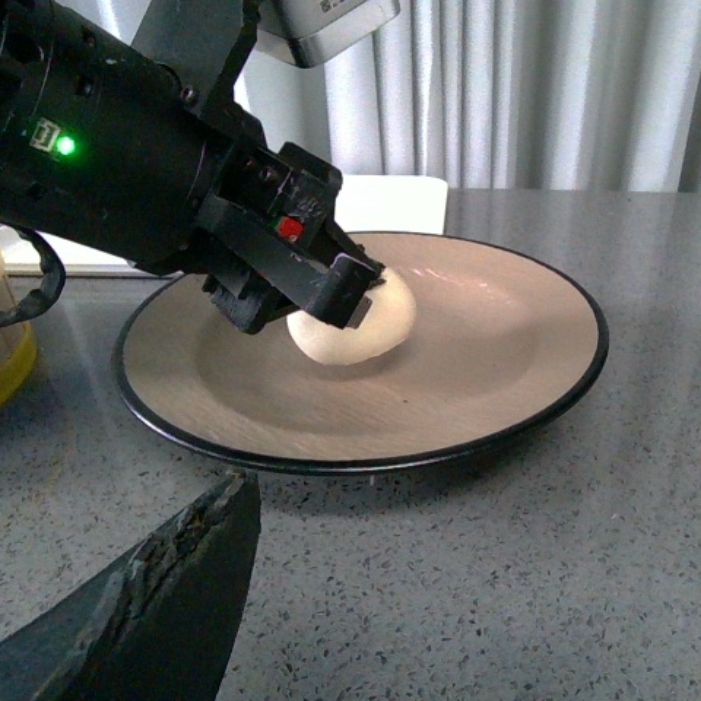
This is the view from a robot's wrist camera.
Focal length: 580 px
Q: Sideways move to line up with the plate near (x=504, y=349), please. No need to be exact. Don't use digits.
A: right three centimetres
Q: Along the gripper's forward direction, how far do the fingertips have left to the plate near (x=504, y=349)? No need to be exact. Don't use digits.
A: nineteen centimetres
